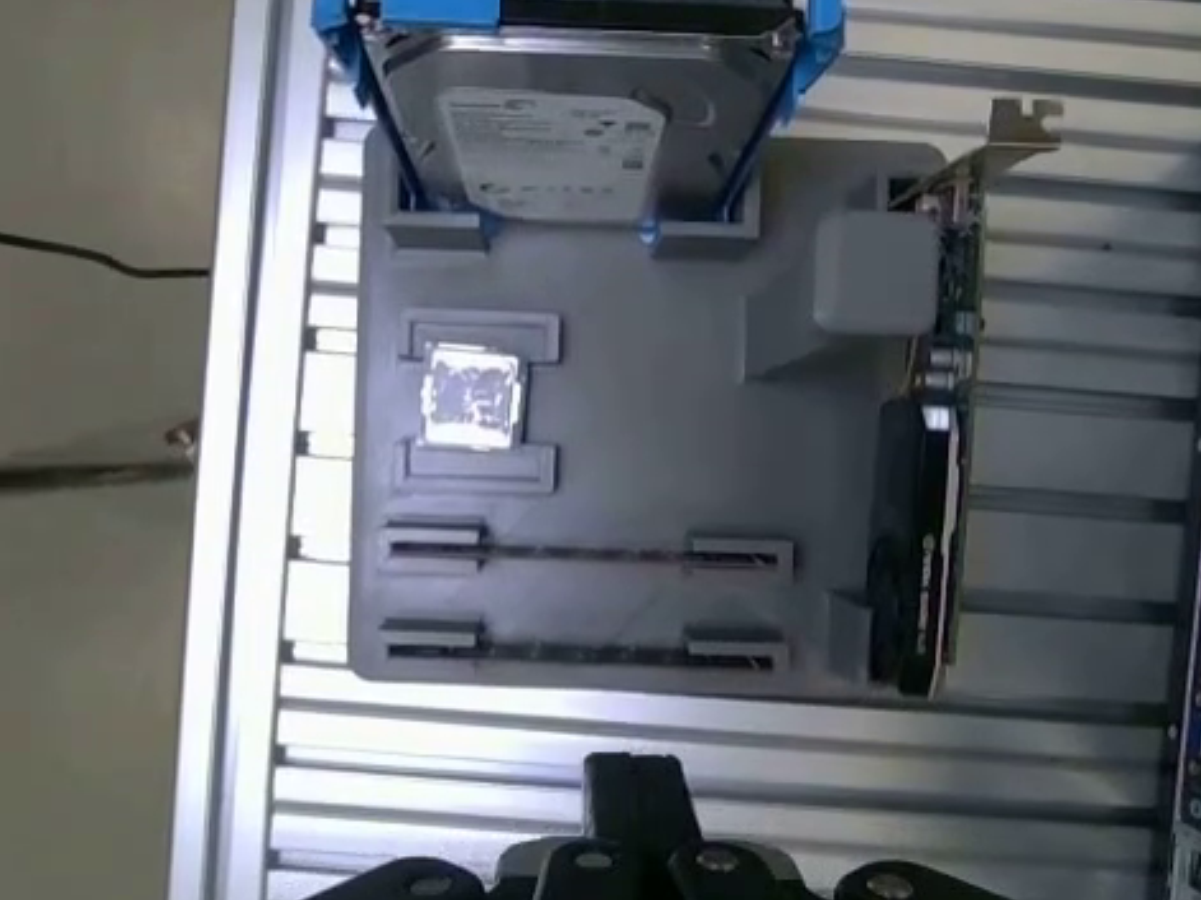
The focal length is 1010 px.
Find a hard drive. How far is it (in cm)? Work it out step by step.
Position in the image: (564, 95)
Endpoints: (348, 70), (795, 101)
Size in the image = √((795 − 348)² + (101 − 70)²) = 448 px
True size ≈ 11.0 cm
Distance from the camera = focal length × true size ÷ size in the image = 1010 × 11.0 ÷ 448 = 24.8 cm
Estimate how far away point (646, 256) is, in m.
0.368
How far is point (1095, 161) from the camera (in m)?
0.377
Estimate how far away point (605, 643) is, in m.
0.372
